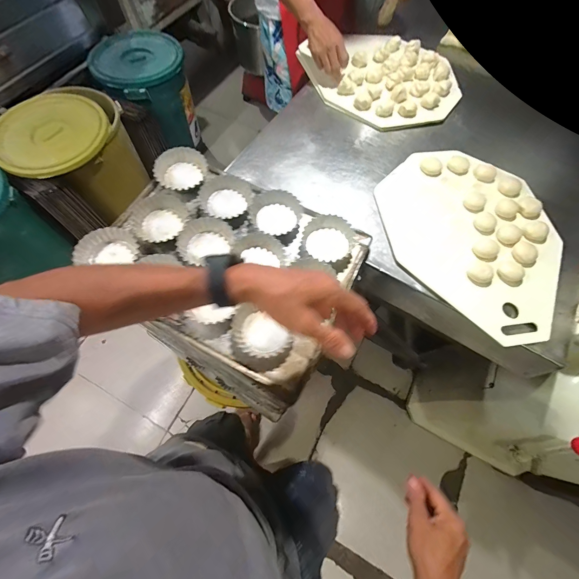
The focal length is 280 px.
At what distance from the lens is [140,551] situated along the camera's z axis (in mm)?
203

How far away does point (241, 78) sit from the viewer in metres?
1.815

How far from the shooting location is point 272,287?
27.5 cm

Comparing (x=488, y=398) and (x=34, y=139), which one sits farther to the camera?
(x=34, y=139)

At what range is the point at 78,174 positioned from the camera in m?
1.085

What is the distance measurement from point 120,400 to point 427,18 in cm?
180.4

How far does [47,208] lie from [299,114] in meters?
1.091

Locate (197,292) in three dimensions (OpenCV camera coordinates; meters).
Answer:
(-0.092, 0.003, 0.277)

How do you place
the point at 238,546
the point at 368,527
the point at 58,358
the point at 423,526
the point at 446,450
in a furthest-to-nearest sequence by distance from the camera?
the point at 446,450
the point at 368,527
the point at 423,526
the point at 238,546
the point at 58,358

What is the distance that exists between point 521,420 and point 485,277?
43.5 centimetres

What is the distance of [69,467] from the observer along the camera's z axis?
0.248m

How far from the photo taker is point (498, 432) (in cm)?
85.0

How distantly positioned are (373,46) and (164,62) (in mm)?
985

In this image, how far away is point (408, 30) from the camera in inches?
35.55

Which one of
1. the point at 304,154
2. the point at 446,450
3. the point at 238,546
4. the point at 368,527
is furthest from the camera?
the point at 446,450

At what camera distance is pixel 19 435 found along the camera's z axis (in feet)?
0.680

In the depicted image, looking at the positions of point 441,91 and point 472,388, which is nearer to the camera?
point 441,91

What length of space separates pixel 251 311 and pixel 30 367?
0.301 metres

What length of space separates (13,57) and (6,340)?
1.500m

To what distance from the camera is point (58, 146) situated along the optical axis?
1.031 metres

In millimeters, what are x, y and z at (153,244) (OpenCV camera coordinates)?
(-244, -81, 498)

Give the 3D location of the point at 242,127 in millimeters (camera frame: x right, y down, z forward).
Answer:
(-297, -1028, 1749)
